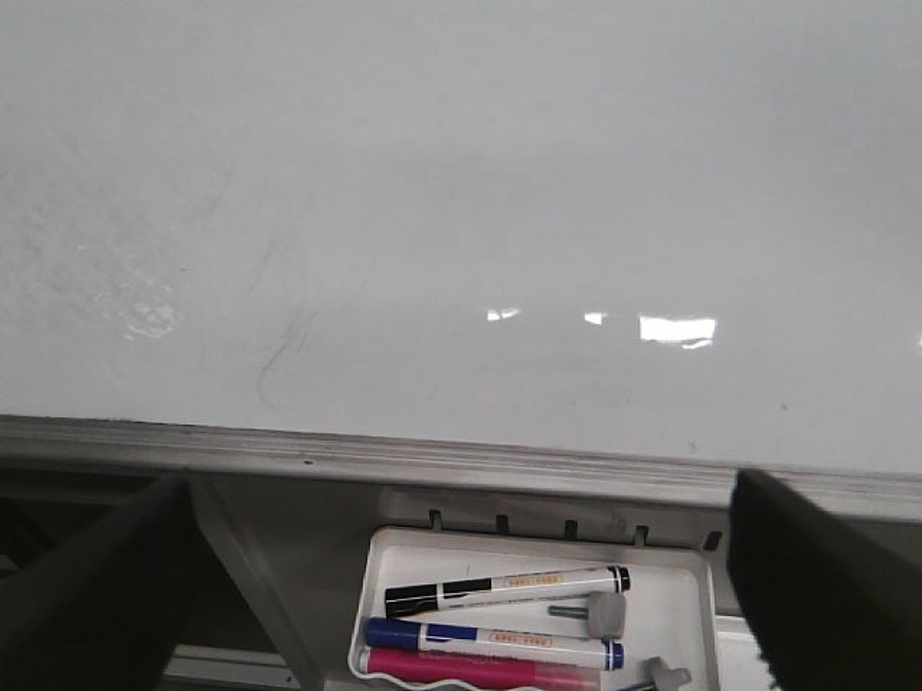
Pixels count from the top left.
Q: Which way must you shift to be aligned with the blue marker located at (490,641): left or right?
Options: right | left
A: right
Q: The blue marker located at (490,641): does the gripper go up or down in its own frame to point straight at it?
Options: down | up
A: down
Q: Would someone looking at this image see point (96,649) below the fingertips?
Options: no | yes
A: yes
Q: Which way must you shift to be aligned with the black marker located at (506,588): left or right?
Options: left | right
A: right
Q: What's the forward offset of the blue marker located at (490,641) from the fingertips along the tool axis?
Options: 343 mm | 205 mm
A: 205 mm
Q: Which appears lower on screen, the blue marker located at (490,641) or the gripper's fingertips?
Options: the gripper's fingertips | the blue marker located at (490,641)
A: the blue marker located at (490,641)
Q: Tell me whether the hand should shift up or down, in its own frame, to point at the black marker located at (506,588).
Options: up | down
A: down
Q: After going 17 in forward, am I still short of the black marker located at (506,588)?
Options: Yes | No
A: No
